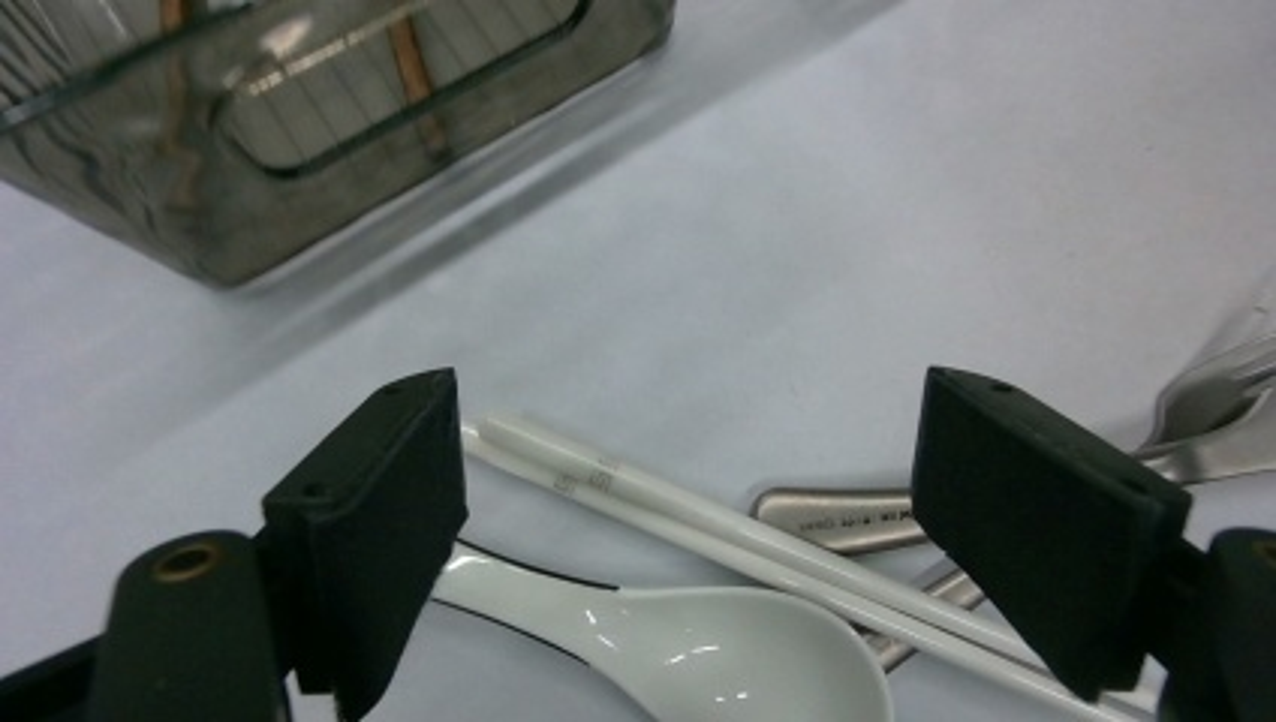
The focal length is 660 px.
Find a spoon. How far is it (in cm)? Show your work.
Position in the image: (723, 654)
Edge pixels: (496, 621), (883, 681)
Span in the image = sqrt((883 - 496)**2 + (681 - 621)**2) = 392 px
Physical span ~ 9.3 cm
Distance = focal length * physical span / span in the image = 660 * 9.3 / 392 = 15.7 cm
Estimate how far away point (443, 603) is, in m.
0.162
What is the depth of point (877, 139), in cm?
19.2
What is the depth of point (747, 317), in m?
0.180
